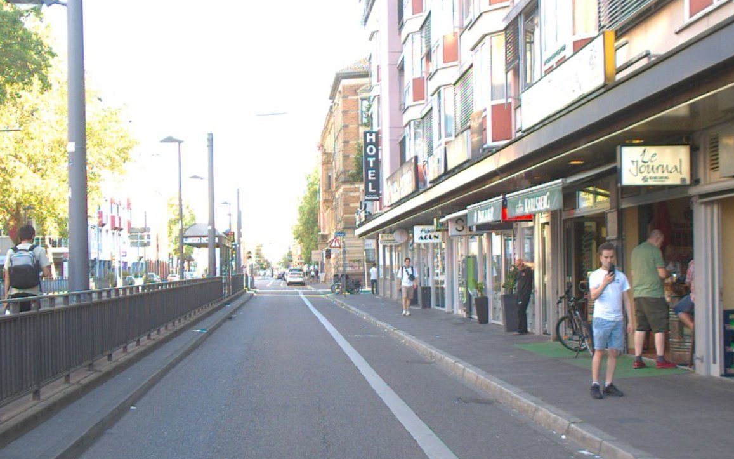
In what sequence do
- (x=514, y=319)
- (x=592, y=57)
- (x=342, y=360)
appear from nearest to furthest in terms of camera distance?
(x=592, y=57), (x=342, y=360), (x=514, y=319)

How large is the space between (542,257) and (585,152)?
15.2ft

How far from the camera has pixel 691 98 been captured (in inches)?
522

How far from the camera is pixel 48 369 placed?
10.0 metres

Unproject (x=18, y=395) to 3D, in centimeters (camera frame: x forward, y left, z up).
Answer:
(878, 306, -138)

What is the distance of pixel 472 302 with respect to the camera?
95.8ft

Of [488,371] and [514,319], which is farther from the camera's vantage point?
[514,319]

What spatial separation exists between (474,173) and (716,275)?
9.73 metres

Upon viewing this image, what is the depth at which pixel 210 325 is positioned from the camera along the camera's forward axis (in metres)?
24.3

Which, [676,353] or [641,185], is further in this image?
[641,185]

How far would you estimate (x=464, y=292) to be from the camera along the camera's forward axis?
1194 inches

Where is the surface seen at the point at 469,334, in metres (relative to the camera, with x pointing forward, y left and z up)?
(21.13, -2.10, -2.07)

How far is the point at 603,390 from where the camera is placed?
468 inches

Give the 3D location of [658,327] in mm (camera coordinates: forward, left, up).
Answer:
(14239, -3975, -1274)

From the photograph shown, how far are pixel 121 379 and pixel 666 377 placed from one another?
6655mm

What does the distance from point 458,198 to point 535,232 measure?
312 inches

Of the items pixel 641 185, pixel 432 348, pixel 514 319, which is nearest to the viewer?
pixel 641 185

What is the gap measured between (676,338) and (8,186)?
65.7 meters

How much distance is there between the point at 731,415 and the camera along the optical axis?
31.8ft

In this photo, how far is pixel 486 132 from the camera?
24.5 meters

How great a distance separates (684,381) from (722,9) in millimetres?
4016

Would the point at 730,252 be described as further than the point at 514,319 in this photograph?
No

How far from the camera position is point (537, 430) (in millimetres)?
10088
